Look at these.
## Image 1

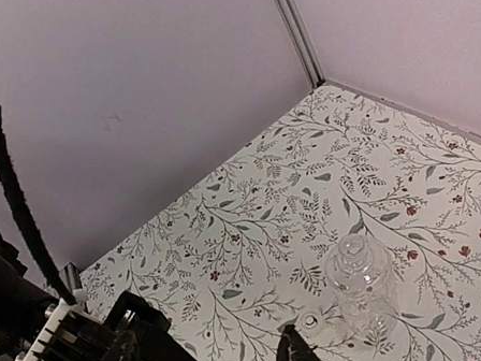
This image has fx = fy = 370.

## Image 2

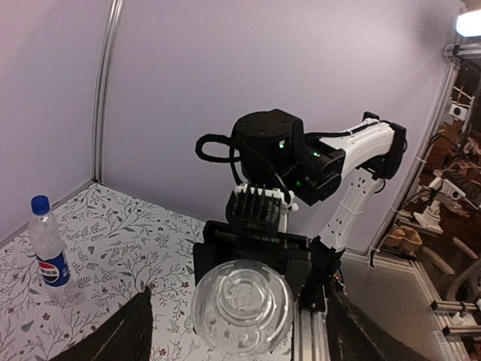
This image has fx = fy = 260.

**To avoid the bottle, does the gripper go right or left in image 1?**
Left

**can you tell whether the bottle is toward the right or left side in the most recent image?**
Left

